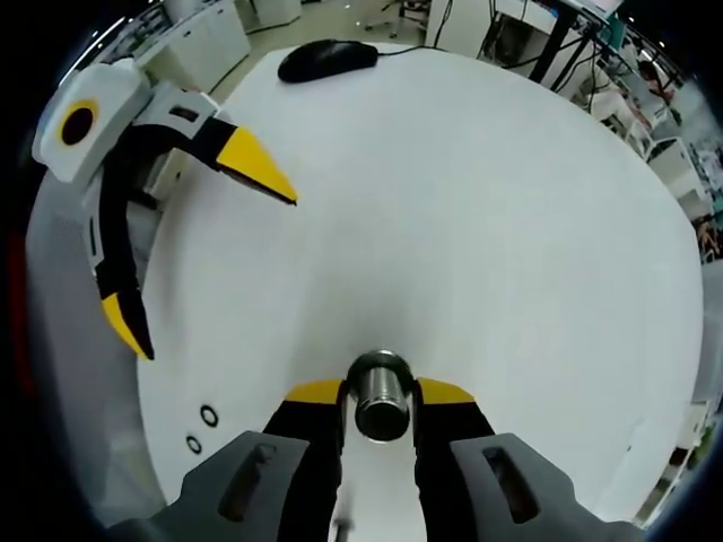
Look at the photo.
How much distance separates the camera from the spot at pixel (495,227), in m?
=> I'd estimate 0.146 metres.
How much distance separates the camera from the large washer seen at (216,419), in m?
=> I'd estimate 0.127 metres.
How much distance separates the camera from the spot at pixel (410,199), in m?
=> I'd estimate 0.151 metres.
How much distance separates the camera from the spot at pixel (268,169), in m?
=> I'd estimate 0.089 metres.
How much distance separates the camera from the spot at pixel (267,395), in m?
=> I'd estimate 0.131 metres.
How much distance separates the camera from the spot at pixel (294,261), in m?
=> I'd estimate 0.146 metres.
